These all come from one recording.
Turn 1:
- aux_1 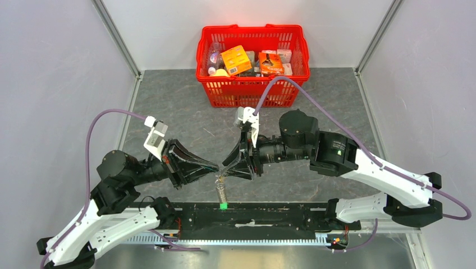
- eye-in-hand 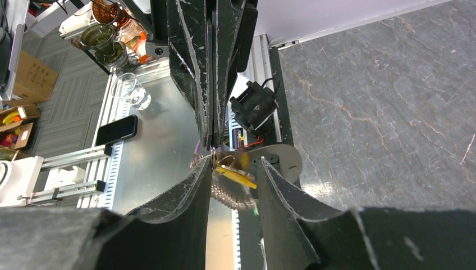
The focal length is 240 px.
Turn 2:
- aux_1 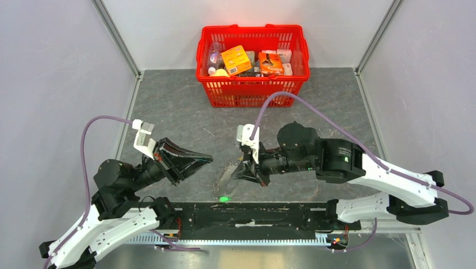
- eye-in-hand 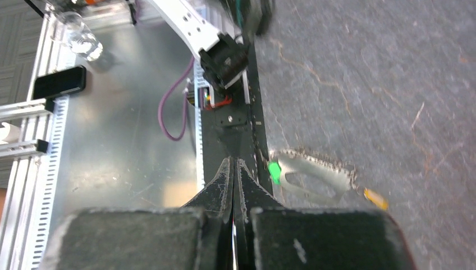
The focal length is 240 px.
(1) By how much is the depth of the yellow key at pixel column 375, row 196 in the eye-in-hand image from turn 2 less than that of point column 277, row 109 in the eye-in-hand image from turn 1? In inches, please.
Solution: 6.0 inches
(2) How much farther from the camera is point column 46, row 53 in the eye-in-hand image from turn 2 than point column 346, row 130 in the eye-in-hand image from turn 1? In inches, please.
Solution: 6.1 inches
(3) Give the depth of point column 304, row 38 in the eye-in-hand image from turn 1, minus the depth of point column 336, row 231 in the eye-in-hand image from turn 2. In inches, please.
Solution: 25.9 inches
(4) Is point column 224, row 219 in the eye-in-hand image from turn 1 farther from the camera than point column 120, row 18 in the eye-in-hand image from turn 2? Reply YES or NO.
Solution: NO
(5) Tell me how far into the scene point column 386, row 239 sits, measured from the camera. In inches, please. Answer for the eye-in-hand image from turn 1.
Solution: 1.2 inches
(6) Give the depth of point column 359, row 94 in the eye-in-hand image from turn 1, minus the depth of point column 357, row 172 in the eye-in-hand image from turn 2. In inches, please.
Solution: 3.3 inches
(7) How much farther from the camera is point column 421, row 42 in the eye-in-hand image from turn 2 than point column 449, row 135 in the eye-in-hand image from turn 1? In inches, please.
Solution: 2.9 inches
